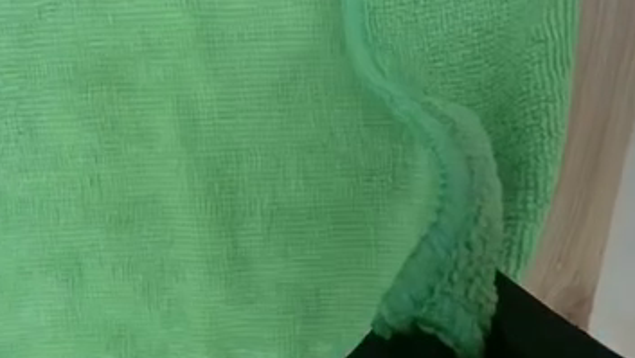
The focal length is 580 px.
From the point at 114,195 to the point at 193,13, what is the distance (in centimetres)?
6.4

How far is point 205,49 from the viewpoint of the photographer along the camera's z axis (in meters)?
0.19

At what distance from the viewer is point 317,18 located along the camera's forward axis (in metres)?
0.18

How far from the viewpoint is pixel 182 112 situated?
0.633 feet

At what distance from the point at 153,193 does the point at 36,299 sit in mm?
55

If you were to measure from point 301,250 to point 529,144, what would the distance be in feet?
0.27

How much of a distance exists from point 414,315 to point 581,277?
131 millimetres

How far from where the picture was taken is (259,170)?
0.19 meters

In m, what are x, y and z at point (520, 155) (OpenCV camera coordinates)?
(0.064, -0.007, 0.177)

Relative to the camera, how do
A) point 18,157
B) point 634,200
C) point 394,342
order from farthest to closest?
point 18,157
point 634,200
point 394,342

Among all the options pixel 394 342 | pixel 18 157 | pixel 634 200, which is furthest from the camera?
pixel 18 157

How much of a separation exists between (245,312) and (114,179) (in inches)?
2.39

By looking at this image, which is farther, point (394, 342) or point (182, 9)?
point (182, 9)

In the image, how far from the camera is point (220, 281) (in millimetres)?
199

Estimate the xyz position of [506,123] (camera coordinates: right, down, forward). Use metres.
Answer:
(0.060, -0.018, 0.178)

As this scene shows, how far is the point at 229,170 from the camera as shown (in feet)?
0.64

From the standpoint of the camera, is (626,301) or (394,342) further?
(626,301)

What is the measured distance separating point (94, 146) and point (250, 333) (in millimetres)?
79

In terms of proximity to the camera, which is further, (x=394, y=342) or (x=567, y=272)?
(x=567, y=272)

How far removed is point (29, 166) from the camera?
20.0cm

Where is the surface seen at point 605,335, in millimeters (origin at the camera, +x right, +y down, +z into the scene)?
(97, 53, 185)

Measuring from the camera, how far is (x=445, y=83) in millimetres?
180

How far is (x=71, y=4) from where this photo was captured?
0.631ft
